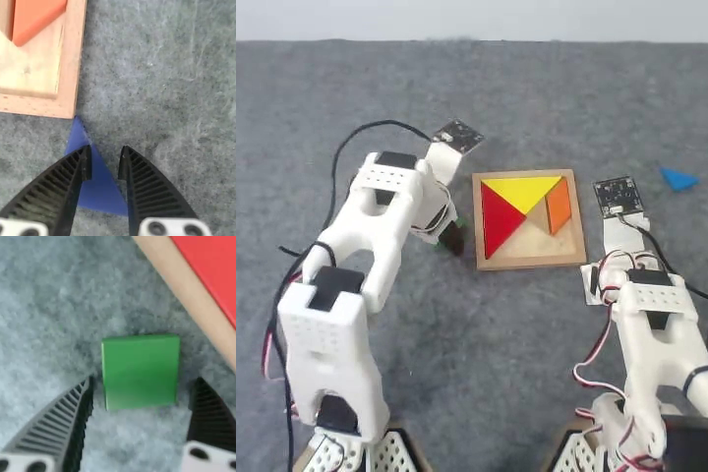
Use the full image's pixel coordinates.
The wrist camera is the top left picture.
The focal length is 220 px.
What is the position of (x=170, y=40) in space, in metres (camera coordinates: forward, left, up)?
(0.138, -0.032, 0.047)

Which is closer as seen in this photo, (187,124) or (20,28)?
(20,28)

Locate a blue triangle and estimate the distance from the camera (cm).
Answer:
(102, 192), 12.9 cm

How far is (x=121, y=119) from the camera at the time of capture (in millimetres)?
137

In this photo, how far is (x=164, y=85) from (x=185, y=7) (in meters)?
0.049

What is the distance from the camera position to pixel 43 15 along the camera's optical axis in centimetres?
12.0

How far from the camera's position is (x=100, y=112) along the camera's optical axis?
5.34 inches

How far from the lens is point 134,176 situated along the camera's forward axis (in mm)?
103

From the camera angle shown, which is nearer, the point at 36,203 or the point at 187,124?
the point at 36,203

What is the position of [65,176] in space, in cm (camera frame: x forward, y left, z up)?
(10.2, 2.4, -2.7)

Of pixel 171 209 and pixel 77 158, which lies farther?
pixel 77 158

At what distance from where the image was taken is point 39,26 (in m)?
0.122

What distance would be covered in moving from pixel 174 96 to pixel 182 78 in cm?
1.2

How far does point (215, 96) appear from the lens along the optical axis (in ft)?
0.472

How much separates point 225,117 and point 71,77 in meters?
0.098

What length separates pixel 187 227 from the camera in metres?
0.076

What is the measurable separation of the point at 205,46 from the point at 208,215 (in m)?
0.106

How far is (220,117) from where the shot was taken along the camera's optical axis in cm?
14.5
